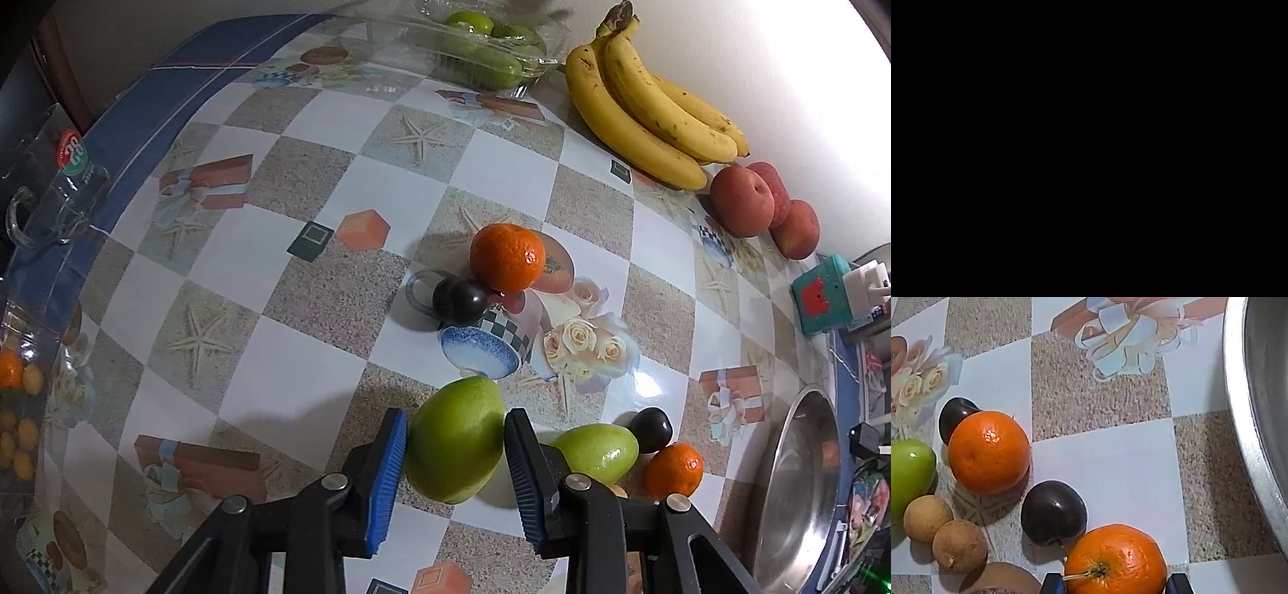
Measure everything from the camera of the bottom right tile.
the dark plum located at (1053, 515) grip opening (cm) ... 2.7
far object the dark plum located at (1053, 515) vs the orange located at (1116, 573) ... dark plum
